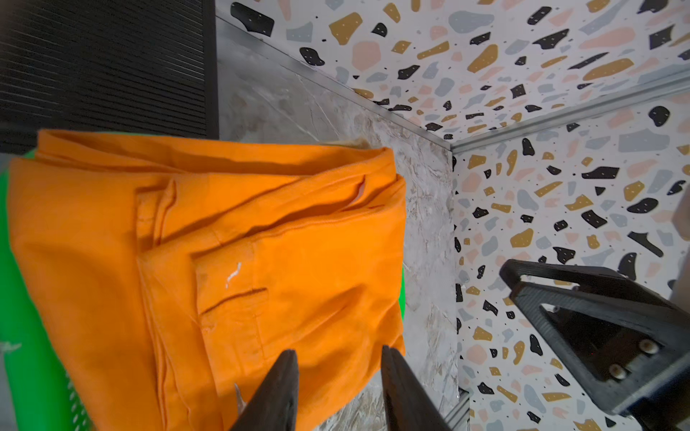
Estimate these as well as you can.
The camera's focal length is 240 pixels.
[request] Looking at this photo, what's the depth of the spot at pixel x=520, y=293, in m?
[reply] roughly 0.155 m
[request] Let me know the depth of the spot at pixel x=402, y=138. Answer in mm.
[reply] roughly 556 mm
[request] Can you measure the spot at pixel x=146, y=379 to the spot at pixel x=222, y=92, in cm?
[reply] roughly 28.9 cm
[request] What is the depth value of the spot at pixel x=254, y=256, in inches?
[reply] roughly 7.4 in
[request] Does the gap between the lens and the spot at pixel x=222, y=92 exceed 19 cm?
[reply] yes
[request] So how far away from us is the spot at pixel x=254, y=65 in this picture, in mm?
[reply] roughly 332 mm
